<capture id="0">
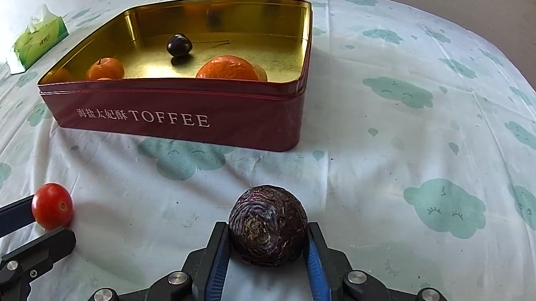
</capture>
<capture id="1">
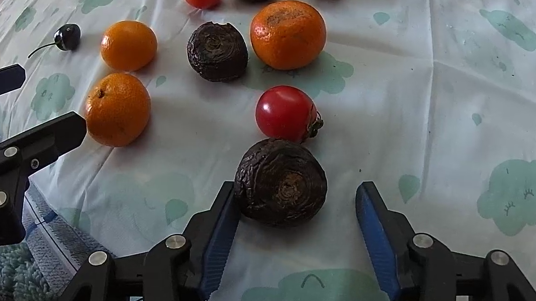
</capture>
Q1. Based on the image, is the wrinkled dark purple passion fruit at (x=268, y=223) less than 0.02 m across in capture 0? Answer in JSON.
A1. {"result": false}

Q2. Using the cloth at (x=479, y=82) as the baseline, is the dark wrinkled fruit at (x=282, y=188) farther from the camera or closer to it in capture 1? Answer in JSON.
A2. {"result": "closer"}

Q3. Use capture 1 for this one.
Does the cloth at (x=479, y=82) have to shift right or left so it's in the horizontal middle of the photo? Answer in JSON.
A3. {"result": "left"}

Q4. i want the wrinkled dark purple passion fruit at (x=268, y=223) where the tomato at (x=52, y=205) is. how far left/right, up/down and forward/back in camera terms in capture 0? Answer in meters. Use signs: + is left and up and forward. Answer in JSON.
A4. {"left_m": 0.131, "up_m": 0.000, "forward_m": 0.008}

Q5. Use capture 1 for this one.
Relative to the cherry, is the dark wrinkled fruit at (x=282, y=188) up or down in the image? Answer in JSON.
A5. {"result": "down"}

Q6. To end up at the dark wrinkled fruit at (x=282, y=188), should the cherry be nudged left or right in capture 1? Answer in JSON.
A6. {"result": "right"}

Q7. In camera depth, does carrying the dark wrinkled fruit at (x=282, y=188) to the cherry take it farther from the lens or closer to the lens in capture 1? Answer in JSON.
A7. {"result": "farther"}

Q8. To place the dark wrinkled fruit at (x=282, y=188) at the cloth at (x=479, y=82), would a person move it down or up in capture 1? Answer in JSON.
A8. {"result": "up"}

